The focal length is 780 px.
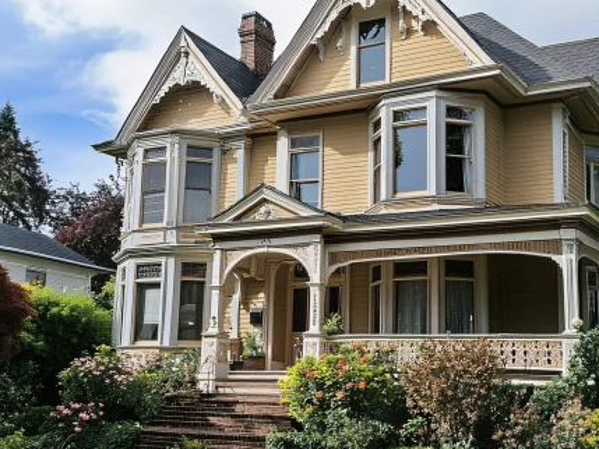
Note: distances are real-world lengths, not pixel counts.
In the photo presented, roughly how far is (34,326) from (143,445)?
6.77 m

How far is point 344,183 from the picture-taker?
63.0 ft

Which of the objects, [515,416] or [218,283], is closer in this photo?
[515,416]

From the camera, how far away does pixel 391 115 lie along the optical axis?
1796cm

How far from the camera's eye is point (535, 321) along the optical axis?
1773 centimetres

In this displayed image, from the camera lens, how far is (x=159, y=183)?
21.4 m

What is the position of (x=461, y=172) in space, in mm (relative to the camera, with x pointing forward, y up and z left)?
(17344, 1184, -3658)

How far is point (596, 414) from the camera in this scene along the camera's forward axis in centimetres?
1220

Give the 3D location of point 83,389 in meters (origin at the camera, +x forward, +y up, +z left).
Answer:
(16.03, -3.35, 4.37)

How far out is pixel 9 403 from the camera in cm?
1792

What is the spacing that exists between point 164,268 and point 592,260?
426 inches

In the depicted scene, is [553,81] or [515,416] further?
[553,81]

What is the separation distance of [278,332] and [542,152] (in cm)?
786

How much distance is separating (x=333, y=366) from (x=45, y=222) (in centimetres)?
3789

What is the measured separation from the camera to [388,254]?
1618 cm

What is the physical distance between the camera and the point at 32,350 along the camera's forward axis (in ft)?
65.6

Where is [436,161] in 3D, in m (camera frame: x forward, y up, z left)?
(17.13, 1.42, -3.05)

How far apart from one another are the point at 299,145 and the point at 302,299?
3.95 meters

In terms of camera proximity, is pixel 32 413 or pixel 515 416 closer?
pixel 515 416

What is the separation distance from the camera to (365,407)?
45.3 feet

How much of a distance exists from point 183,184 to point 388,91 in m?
6.42
